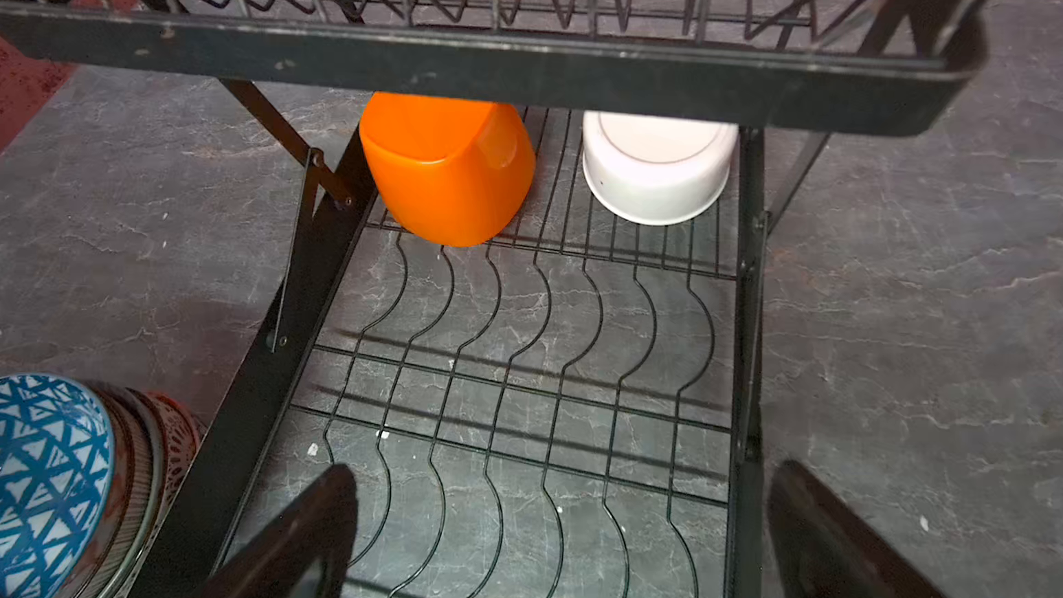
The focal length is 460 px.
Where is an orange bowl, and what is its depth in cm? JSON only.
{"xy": [448, 150], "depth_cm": 27.9}
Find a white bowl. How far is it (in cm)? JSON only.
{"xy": [654, 162], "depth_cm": 28.8}
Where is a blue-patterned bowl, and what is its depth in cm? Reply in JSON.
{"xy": [12, 449], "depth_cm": 21.0}
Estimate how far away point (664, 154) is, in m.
0.289
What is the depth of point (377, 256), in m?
0.343
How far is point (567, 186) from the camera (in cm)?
35.7
